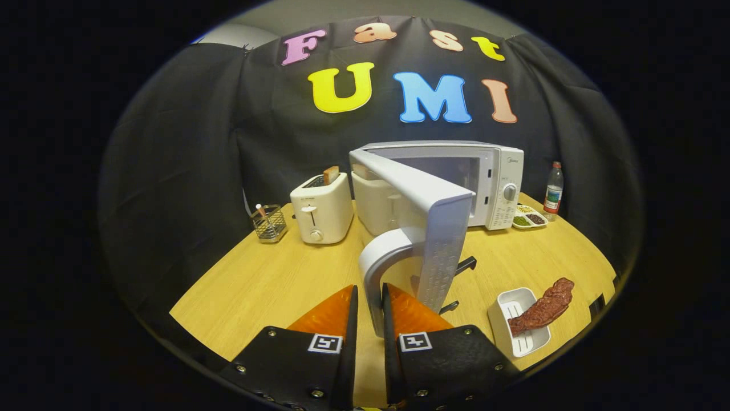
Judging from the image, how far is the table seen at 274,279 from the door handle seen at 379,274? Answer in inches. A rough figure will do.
14
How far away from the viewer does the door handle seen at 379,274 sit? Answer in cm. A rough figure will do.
12
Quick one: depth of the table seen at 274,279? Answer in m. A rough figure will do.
0.36
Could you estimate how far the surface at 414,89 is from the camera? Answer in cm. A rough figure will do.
63
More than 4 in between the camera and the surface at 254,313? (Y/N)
Y.
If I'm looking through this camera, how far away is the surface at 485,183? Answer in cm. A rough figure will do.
38
